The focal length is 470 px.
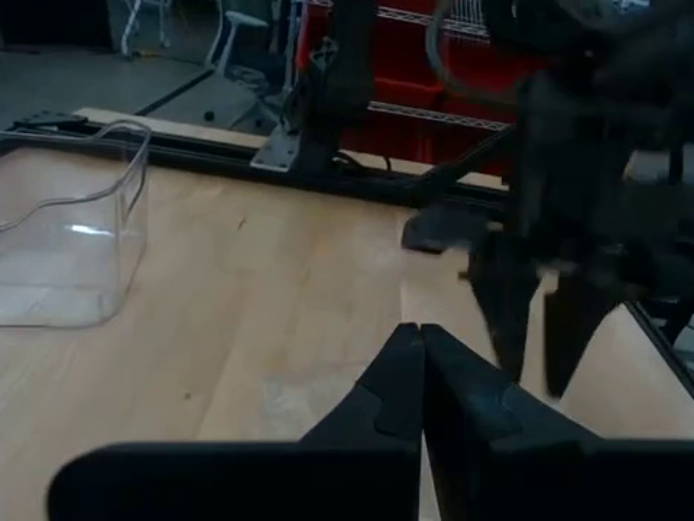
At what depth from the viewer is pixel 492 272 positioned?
26.4 cm

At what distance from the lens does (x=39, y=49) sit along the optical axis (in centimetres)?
396.4

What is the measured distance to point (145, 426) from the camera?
28.6 cm

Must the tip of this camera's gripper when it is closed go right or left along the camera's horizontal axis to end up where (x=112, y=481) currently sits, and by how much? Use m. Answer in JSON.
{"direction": "left", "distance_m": 0.035}

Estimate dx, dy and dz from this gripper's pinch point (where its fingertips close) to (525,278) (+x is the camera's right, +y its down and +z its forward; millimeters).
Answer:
(85, -10, 154)

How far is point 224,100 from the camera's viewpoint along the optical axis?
358.3 centimetres

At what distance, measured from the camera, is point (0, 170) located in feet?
1.768

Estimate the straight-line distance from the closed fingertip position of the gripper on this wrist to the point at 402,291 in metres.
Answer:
0.339

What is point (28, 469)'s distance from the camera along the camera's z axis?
0.836 feet

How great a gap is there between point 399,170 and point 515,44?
0.435 meters

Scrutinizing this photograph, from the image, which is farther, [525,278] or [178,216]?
[178,216]

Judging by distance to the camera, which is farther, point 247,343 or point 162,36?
point 162,36

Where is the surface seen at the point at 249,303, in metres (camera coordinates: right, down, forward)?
(-0.081, 0.036, 0.400)

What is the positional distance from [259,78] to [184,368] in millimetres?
2765

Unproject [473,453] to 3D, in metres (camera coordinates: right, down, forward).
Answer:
(0.018, 0.027, 0.064)

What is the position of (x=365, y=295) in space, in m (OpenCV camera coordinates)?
(0.017, 0.033, 0.431)

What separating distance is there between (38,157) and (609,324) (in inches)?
26.38

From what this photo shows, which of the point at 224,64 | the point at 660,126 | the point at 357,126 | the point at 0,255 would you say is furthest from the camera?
the point at 224,64

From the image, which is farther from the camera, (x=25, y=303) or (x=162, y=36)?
(x=162, y=36)

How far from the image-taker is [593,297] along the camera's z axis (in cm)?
27.4

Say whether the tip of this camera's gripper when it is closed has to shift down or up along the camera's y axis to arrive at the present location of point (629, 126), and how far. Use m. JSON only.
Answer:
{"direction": "up", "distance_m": 0.094}

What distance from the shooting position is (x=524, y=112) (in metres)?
0.278

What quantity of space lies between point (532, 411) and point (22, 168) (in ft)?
2.090

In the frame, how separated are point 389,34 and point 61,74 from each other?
296.1cm

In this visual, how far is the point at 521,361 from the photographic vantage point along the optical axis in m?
0.274

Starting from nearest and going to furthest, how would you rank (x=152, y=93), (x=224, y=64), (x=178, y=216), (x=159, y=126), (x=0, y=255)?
(x=0, y=255)
(x=178, y=216)
(x=159, y=126)
(x=224, y=64)
(x=152, y=93)

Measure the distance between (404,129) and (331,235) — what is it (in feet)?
4.752
